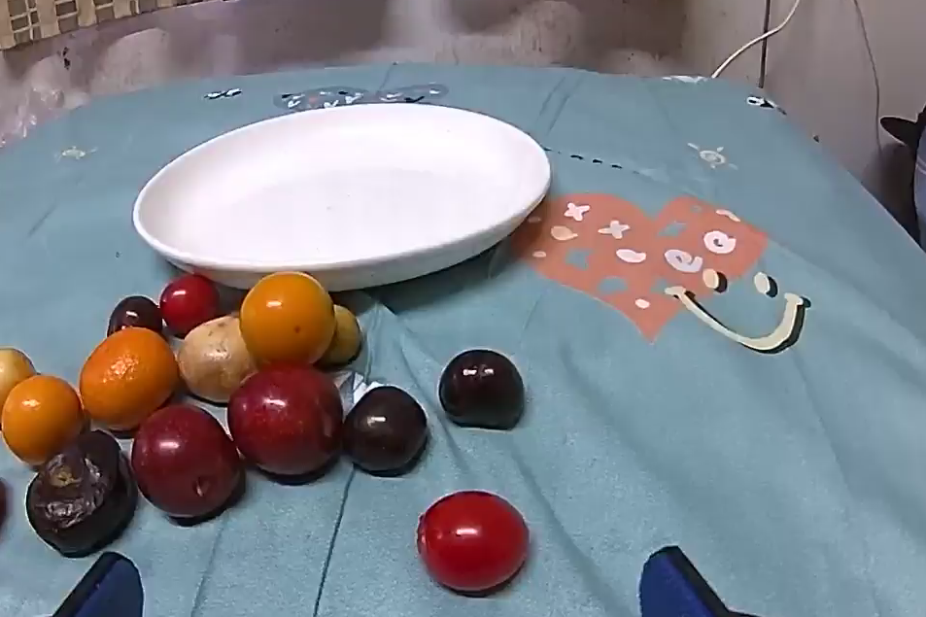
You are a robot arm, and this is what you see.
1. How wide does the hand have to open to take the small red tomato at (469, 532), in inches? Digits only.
1.3
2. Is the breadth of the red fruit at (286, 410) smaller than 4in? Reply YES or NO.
YES
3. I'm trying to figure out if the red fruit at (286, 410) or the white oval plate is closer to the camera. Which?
red fruit
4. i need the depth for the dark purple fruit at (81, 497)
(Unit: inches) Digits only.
7.6
